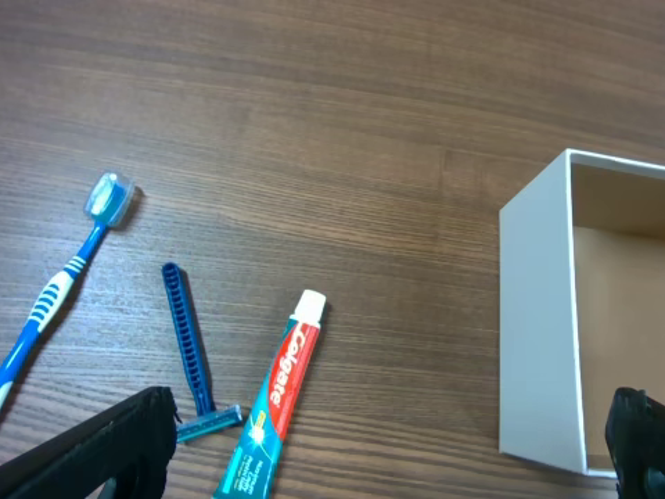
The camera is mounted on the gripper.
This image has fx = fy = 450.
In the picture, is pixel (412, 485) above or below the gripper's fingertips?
Below.
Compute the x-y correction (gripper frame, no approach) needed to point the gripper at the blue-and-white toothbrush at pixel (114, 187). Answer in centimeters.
left by 18.6 / down by 2.1
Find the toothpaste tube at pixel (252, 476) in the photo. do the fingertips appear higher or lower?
Higher.
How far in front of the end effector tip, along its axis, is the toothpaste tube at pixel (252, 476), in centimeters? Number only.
11.1
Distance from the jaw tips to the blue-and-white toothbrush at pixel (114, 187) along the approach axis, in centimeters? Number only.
21.5
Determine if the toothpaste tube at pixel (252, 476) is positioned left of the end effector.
Yes.
